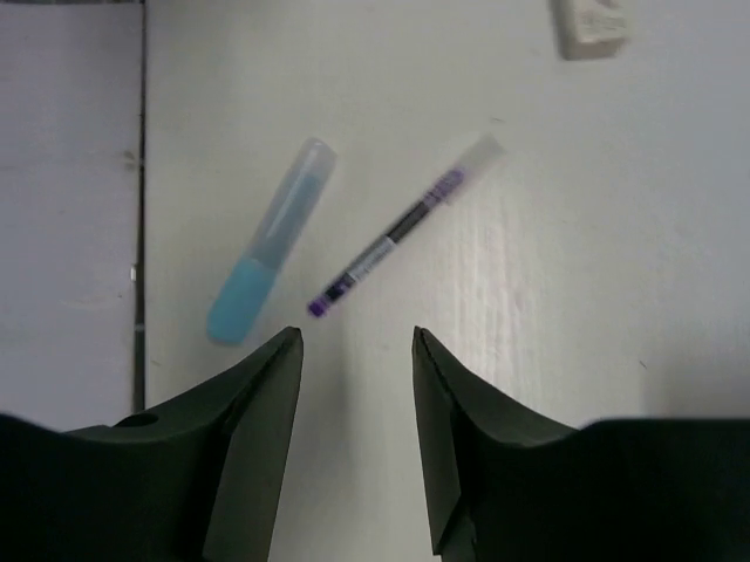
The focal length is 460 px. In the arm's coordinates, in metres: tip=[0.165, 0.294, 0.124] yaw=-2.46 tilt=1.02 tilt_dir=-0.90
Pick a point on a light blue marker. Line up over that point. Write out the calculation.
Light blue marker: at (238, 305)
Where the gripper would land: (360, 343)
Gap right in the image ~ -0.066 m
Gap up in the image ~ 0.020 m
Image right, in the arm's axes = (cos(yaw), sin(yaw)) = (cos(-2.46), sin(-2.46)) = (-0.777, -0.630)
Image up, in the arm's axes = (-sin(yaw), cos(yaw)) = (0.630, -0.777)
Move = gap right * image right + gap up * image up = -0.066 * (-0.777, -0.630) + 0.020 * (0.630, -0.777) = (0.064, 0.026) m
Goal = tip + move = (0.165, 0.294) + (0.064, 0.026) = (0.229, 0.320) m
Length of the move = sqrt(0.064**2 + 0.026**2) = 0.069 m
Already lined up (within 0.02 m)? 0.069 >= 0.02, so no
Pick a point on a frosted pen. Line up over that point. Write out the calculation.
Frosted pen: at (475, 160)
Where the gripper would land: (360, 343)
Gap right in the image ~ 0.065 m
Gap up in the image ~ 0.106 m
Image right, in the arm's axes = (cos(yaw), sin(yaw)) = (cos(-2.46), sin(-2.46)) = (-0.777, -0.630)
Image up, in the arm's axes = (-sin(yaw), cos(yaw)) = (0.630, -0.777)
Move = gap right * image right + gap up * image up = 0.065 * (-0.777, -0.630) + 0.106 * (0.630, -0.777) = (0.016, -0.123) m
Goal = tip + move = (0.165, 0.294) + (0.016, -0.123) = (0.181, 0.171) m
Length of the move = sqrt(0.016**2 + (-0.123)**2) = 0.124 m
Already lined up (within 0.02 m)? 0.124 >= 0.02, so no
